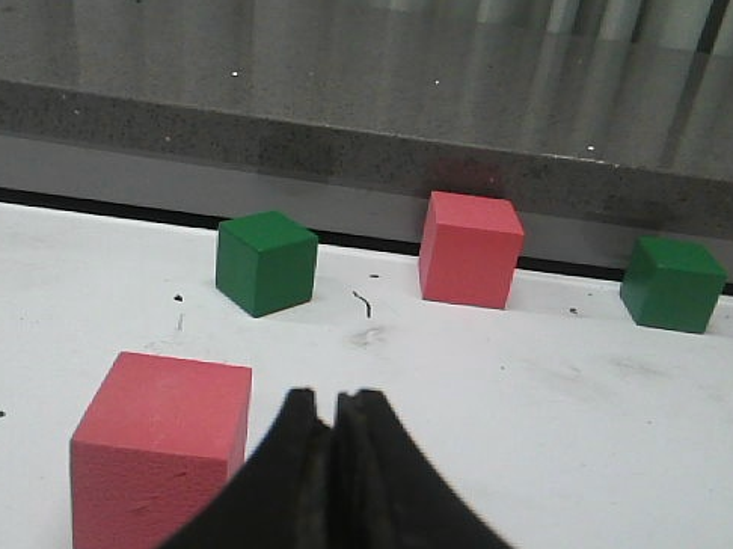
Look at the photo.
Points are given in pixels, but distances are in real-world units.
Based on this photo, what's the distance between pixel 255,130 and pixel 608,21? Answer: 0.759 metres
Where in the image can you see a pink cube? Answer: 159,451
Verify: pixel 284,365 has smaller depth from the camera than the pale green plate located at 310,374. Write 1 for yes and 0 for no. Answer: no pale green plate in view
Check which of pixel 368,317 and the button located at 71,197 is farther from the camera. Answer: not in the image
